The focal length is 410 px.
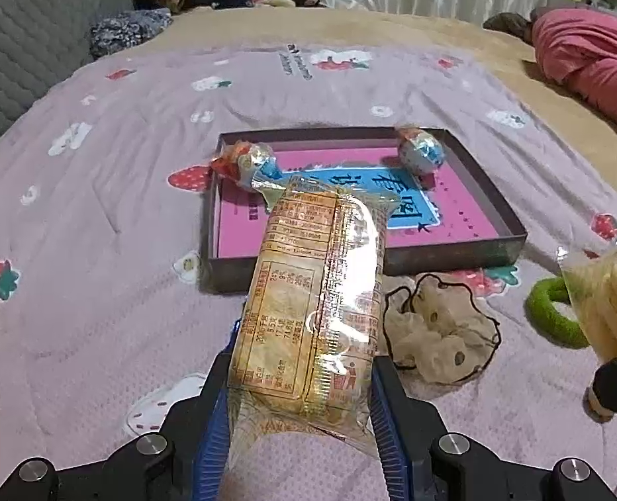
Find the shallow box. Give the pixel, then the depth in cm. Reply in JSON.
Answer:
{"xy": [486, 194], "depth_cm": 43.4}

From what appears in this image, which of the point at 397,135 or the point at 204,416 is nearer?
the point at 204,416

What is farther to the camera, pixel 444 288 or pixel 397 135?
pixel 397 135

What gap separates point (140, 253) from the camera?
36.2cm

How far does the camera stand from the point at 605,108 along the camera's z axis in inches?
28.98

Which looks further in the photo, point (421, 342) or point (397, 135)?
point (397, 135)

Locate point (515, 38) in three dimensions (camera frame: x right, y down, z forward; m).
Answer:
(0.858, -0.889, 1.378)

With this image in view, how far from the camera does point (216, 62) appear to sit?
0.782 m

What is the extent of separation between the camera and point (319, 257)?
123 millimetres

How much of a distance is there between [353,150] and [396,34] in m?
0.837

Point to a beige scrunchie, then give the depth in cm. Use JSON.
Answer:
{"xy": [440, 330], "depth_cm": 26.8}

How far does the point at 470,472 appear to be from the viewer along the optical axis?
2.63 inches

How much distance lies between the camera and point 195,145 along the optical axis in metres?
0.514

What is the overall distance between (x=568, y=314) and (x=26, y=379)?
1.512 feet

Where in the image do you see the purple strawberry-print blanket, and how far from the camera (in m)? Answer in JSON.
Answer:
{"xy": [49, 218], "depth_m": 0.392}

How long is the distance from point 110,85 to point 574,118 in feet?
3.129

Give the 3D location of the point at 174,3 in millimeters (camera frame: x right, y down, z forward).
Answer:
(-559, -1037, 1423)

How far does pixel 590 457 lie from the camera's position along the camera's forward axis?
0.689 ft

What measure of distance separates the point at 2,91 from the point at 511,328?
0.949m

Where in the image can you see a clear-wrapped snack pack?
[314,297]

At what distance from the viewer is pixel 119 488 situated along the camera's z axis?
0.061 metres
